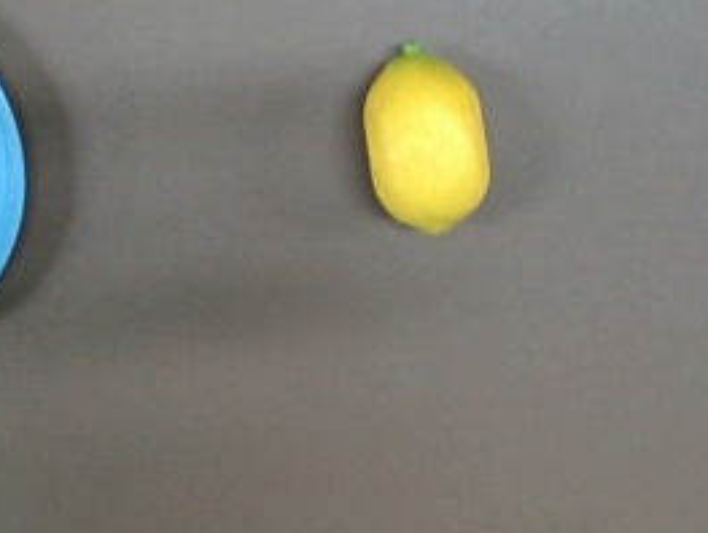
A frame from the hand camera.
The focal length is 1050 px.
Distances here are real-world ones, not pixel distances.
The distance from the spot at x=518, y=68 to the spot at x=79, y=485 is 33.8 cm.
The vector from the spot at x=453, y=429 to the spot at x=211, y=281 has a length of 15.8 cm.
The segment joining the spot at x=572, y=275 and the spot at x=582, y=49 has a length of 12.0 cm.
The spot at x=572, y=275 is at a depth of 55.9 cm.
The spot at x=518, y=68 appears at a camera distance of 53.1 cm.
